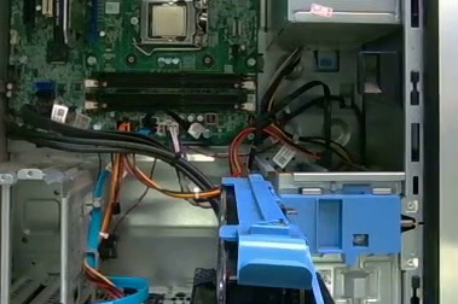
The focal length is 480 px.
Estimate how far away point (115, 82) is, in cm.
46.0
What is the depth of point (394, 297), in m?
0.325
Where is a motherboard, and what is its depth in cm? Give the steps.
Location: (133, 28)
Edge pixels: (12, 15), (258, 25)
Size in the image = sqrt((258 - 12)**2 + (25 - 15)**2) = 246 px
Real size ~ 24.1 cm
Depth = focal length * real size / size in the image = 480 * 24.1 / 246 = 47.0 cm
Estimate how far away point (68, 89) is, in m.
0.463
